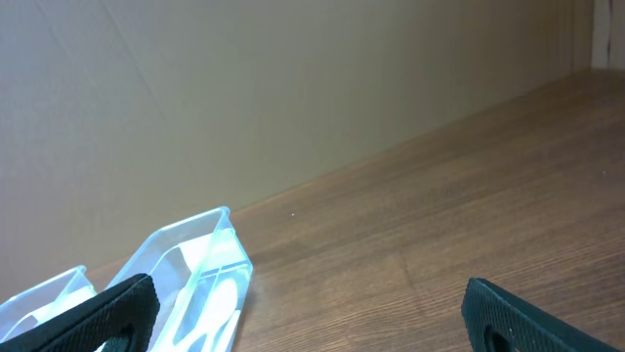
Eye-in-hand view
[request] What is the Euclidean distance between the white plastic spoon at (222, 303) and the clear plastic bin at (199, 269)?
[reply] 2.1 in
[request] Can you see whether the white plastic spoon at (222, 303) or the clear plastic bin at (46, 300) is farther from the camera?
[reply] the clear plastic bin
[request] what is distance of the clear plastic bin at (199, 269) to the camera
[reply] 15.8 in
